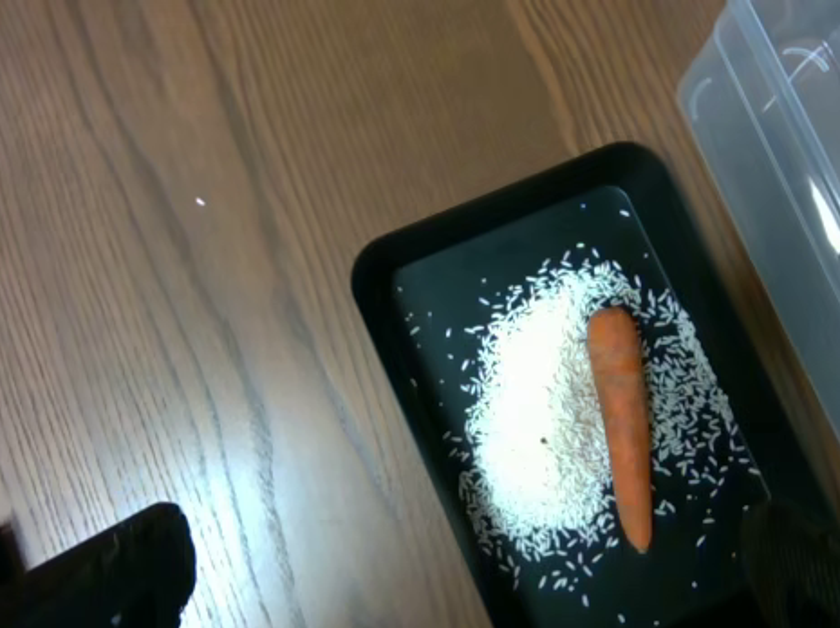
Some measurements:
Imagine arms parked at each side of the frame. Which arm, right or left, would need to stretch less to reach the carrot?
Answer:
Right
Suppose the carrot gets nudged to the right in the picture; would it end up more centred?
Answer:
No
